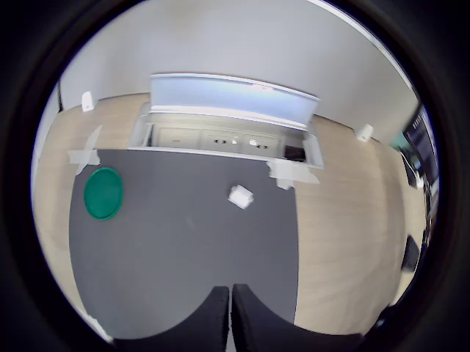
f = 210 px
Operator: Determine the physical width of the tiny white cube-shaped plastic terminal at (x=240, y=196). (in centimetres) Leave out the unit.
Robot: 3.0
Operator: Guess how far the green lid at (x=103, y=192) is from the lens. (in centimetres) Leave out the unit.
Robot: 25.0
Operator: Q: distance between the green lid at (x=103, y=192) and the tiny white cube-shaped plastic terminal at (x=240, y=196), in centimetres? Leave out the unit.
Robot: 21.3
